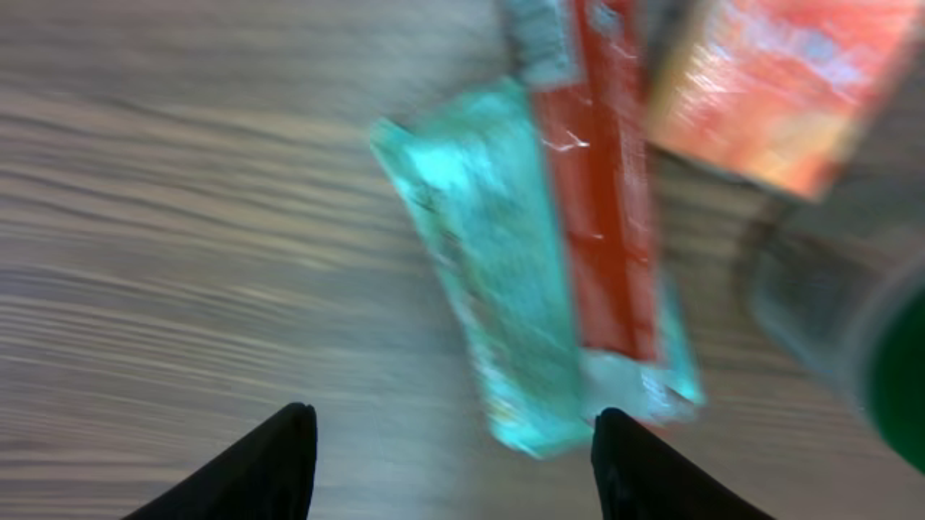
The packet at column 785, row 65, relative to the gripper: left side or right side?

Right!

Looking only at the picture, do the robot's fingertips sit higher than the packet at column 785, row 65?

No.

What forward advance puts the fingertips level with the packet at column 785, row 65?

6.1 cm.

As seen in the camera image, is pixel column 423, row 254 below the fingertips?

No.

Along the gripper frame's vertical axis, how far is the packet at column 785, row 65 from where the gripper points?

6.6 cm up.

